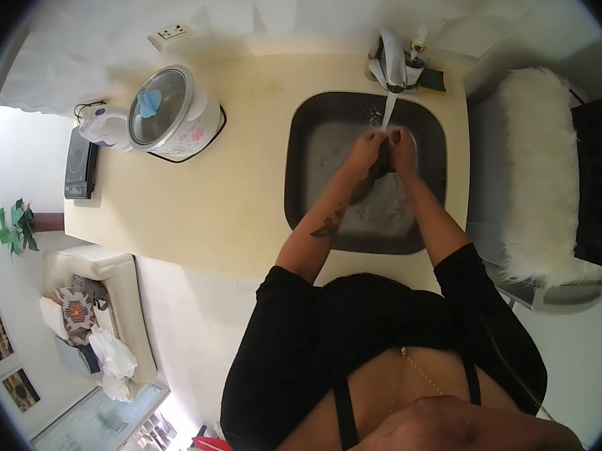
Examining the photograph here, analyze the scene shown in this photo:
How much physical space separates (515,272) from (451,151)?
0.314 meters

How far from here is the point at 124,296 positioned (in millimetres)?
1340

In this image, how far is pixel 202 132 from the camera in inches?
17.78

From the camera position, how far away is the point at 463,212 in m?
0.451

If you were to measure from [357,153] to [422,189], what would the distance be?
141mm

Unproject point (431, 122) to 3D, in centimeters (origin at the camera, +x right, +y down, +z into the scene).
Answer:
(38.0, -30.9, 55.5)

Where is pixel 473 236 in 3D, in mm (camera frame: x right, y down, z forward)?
(406, 22, 437)

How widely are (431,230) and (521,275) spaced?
0.701 ft

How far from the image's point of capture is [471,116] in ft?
1.366

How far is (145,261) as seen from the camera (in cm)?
150.9

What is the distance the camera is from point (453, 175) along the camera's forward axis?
45.1cm

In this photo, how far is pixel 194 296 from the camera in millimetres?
1470

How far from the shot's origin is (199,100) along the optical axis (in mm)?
377

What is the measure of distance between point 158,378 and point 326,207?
2.491m

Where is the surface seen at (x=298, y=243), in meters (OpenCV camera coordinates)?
(-0.004, 0.027, 0.358)

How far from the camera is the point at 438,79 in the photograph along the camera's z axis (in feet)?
1.314
